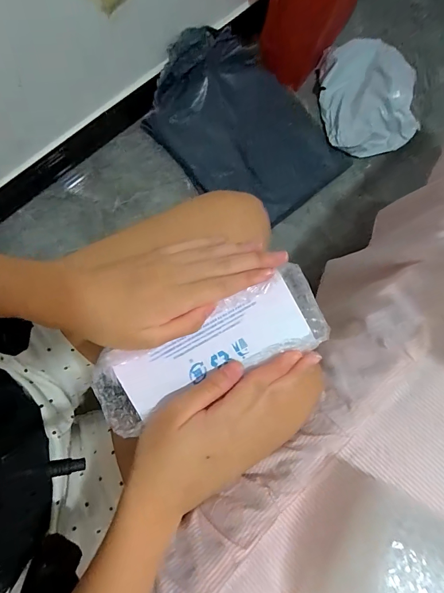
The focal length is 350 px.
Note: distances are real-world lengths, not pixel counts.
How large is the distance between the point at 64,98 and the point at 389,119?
754 mm

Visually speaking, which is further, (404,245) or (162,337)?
(404,245)

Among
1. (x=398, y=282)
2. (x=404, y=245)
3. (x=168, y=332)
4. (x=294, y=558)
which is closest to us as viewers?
(x=168, y=332)

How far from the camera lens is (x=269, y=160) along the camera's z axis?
2.949ft

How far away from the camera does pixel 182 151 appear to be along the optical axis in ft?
2.865

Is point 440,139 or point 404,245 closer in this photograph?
point 404,245

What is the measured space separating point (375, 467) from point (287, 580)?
0.439 ft

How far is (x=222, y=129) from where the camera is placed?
0.864 metres

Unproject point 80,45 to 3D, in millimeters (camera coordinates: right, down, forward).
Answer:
(-251, -443, 620)

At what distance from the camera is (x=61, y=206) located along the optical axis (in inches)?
33.35

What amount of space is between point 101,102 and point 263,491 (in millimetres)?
794

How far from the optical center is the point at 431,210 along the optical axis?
21.36 inches

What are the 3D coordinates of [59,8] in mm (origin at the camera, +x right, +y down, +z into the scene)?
(-246, -437, 534)

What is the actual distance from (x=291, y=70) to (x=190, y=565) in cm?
102.7

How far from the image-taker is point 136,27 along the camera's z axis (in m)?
0.676

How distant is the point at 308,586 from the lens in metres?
0.322

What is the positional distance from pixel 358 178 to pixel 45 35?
73.5 centimetres

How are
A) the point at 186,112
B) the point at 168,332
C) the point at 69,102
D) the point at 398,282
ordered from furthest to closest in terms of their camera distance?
the point at 186,112, the point at 69,102, the point at 398,282, the point at 168,332

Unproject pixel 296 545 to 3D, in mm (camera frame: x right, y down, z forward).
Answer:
(72, 238, 336)

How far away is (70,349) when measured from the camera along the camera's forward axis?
0.377m

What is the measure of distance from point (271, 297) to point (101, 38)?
25.74 inches

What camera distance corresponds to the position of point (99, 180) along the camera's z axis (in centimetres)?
86.5

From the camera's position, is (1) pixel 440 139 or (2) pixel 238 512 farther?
(1) pixel 440 139
